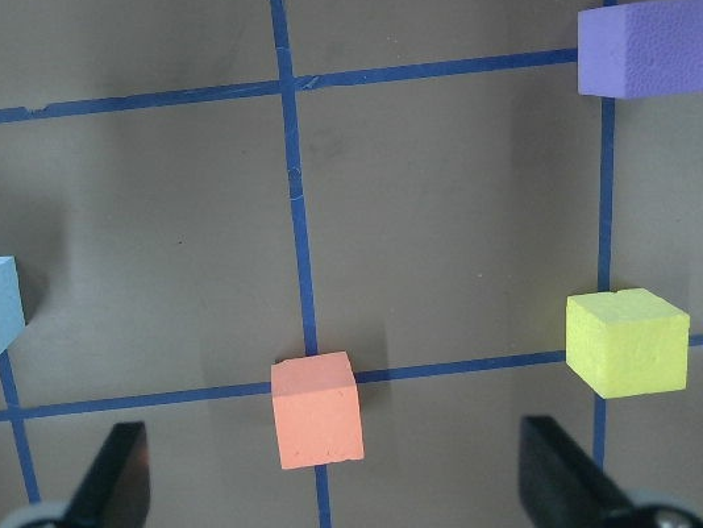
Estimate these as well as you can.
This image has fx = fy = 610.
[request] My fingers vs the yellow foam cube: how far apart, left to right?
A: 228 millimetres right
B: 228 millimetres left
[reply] A: 228 millimetres right
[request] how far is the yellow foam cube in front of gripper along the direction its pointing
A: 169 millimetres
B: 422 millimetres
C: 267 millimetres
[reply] C: 267 millimetres
